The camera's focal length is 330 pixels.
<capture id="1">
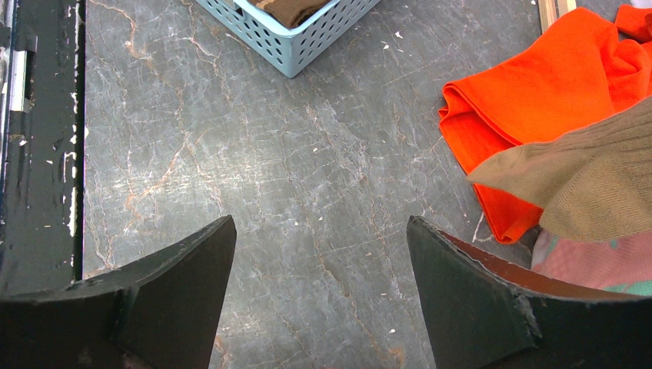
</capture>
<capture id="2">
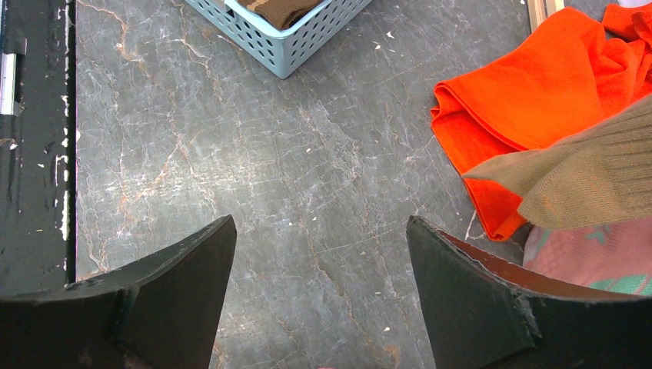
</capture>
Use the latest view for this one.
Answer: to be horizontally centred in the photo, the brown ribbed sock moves left.
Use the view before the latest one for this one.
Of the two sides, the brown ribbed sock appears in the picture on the right.
